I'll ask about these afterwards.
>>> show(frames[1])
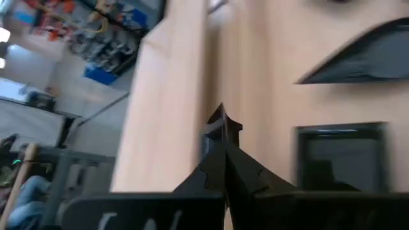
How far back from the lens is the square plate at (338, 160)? around 156 millimetres
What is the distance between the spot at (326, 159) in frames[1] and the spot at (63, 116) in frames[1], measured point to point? around 4740 millimetres
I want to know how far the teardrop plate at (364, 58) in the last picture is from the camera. around 162 millimetres
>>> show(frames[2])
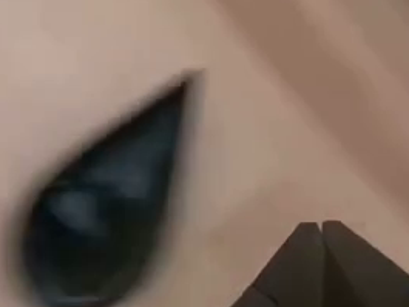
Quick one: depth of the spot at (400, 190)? around 208 millimetres
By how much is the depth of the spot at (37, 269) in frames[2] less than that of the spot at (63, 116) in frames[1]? 3764 millimetres
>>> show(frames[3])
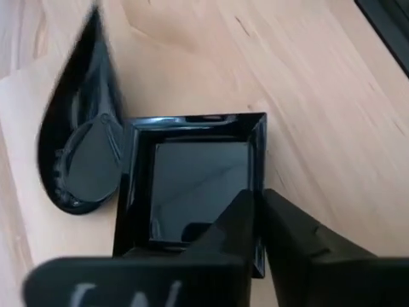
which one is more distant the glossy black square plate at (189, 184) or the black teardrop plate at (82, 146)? the black teardrop plate
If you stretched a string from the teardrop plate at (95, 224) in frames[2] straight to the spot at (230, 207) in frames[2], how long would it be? around 52 millimetres
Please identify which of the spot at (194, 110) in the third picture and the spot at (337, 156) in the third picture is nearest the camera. the spot at (337, 156) in the third picture
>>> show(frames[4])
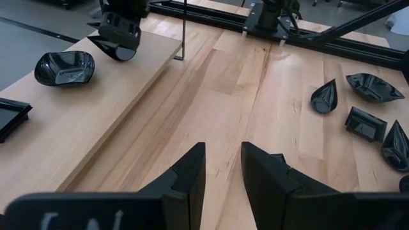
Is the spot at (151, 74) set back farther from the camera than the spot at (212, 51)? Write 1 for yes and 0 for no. 0
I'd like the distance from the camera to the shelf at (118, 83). around 355 millimetres
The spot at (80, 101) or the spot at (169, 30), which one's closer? the spot at (80, 101)
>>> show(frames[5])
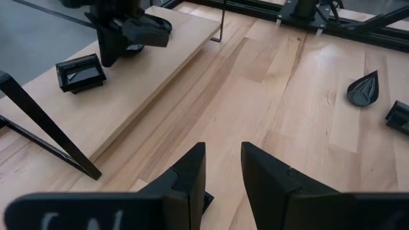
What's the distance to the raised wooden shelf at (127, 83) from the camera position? around 338 millimetres
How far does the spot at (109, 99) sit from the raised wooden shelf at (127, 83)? around 42 millimetres
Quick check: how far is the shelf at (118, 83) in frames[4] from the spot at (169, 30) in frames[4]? around 296 millimetres
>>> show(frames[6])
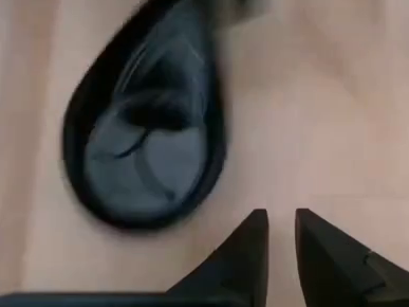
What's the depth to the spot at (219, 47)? around 140 millimetres
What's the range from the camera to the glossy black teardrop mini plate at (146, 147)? around 122 millimetres
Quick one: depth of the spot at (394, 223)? around 128 millimetres
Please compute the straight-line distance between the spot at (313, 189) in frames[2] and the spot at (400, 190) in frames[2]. around 40 millimetres
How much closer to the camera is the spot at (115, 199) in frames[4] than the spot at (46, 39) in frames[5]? 2043 millimetres
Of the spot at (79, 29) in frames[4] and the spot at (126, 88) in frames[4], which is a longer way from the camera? the spot at (79, 29) in frames[4]
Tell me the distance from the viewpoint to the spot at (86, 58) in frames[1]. around 3013 millimetres
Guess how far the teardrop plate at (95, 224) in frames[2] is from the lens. around 182 millimetres
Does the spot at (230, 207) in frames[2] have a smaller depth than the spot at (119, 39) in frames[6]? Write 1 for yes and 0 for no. 0
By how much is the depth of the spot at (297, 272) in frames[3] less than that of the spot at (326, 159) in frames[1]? 100 millimetres
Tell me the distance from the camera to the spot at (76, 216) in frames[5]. around 35 millimetres
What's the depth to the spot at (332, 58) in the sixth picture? around 147 millimetres
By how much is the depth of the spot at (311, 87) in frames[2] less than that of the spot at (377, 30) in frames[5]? 309 millimetres
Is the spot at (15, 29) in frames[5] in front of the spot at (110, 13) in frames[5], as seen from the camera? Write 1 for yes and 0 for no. 0
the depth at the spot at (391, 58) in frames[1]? around 154 millimetres
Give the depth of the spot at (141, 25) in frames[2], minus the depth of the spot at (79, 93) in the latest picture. 75 millimetres
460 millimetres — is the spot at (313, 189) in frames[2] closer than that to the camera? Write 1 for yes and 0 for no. 1
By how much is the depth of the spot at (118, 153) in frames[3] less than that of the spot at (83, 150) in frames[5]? 115 millimetres
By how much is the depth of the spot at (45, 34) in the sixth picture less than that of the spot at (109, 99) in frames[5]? 182 millimetres
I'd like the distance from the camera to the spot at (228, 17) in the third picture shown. around 145 millimetres
